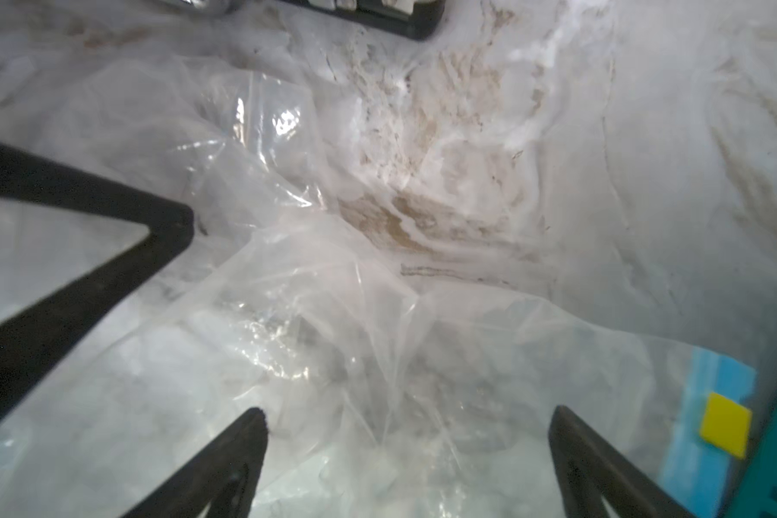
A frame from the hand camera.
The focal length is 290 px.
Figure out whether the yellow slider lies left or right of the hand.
Right!
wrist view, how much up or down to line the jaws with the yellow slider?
That's 1.6 inches down, gripper frame.
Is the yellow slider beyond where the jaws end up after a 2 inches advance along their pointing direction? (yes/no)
No.
